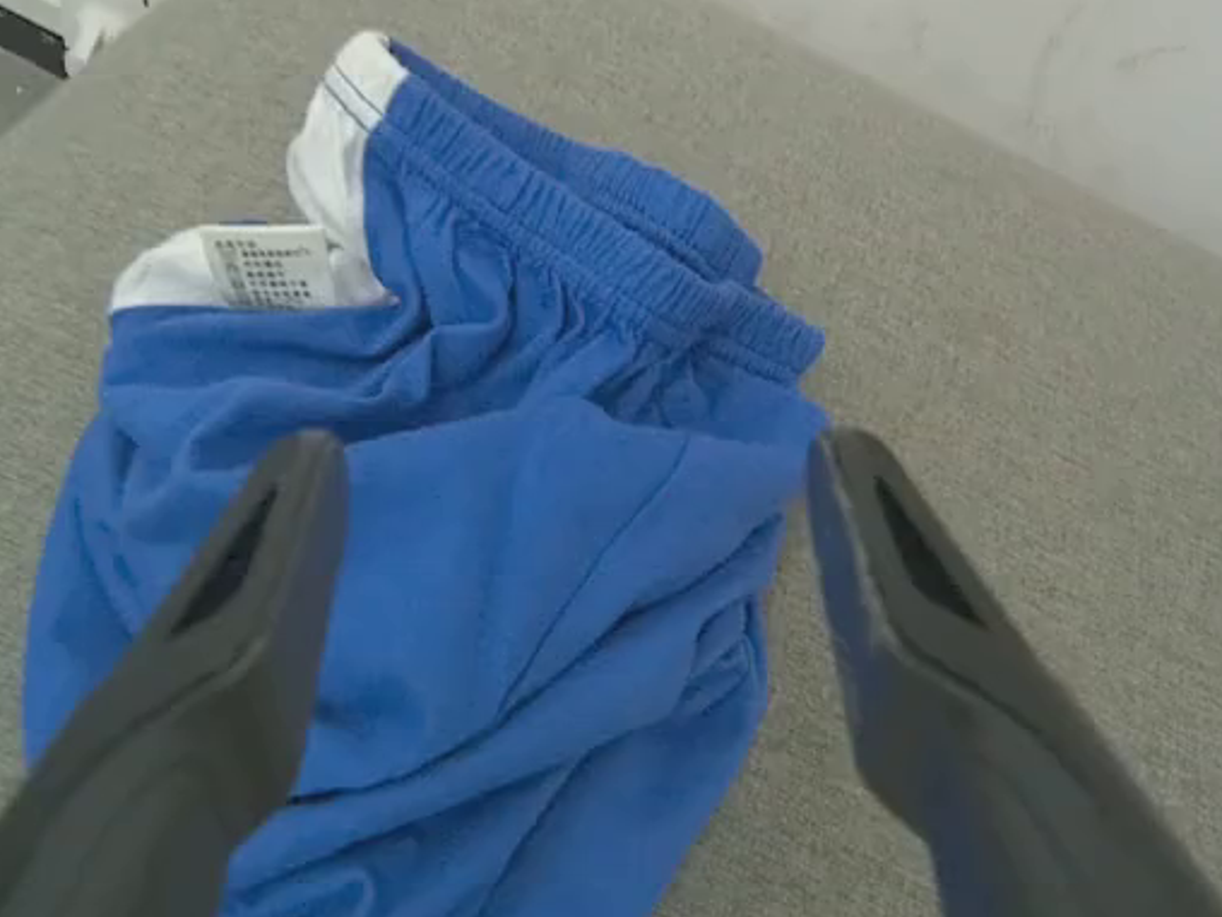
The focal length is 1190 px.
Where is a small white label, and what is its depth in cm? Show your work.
Pixel: (275, 256)
Opposite edges: (212, 267), (330, 267)
Span in pixels = 330 - 212 = 118 px
Actual span: about 2.5 cm
Depth = focal length * actual span / span in pixels = 1190 * 2.5 / 118 = 25.2 cm
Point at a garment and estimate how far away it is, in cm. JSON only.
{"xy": [530, 340], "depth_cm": 26.0}
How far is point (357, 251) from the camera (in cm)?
27.6
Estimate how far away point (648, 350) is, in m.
0.259
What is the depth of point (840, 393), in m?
0.340
